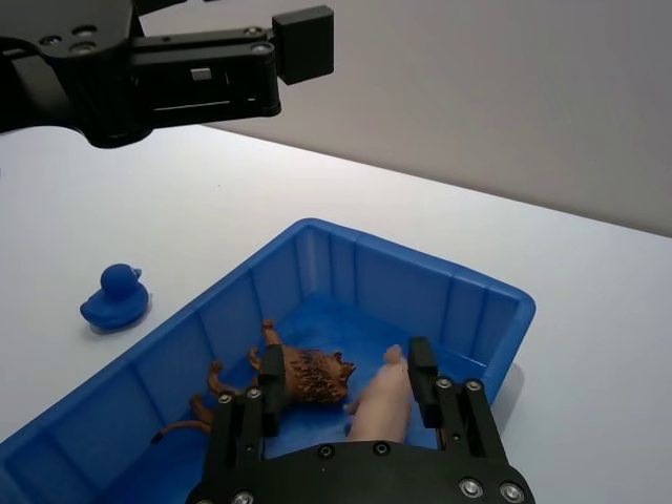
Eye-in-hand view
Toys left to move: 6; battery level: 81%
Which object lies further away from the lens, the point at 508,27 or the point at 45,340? The point at 508,27
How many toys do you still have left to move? I have 6 toys left to move.
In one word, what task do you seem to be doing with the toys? Sorting
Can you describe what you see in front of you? A blue plastic bin sits on a white table, holding a brown toy lion and a pink toy pig. A small blue toy duck rests on the table to the left of the bin. My black gripper fingers reach over the bin, and part of another black robotic arm shows at the upper left.
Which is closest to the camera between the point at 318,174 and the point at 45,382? The point at 45,382
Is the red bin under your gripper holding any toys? Yes, but the bin is blue.
